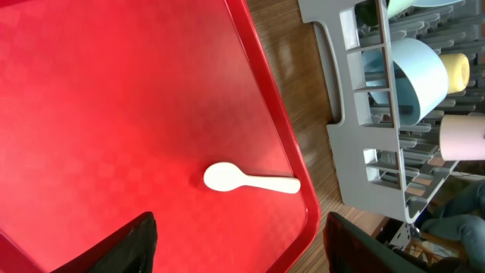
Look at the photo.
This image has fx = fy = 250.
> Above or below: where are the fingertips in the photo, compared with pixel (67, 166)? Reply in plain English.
In the photo, the fingertips are below pixel (67, 166).
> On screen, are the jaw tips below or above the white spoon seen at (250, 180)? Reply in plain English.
The jaw tips appear below the white spoon seen at (250, 180) in the photo.
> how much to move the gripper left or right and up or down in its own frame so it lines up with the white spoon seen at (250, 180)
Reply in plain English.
The gripper should go 0.4 inches right and 4.3 inches down.
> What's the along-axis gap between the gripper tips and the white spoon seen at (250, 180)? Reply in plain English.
Around 7.0 inches to go.
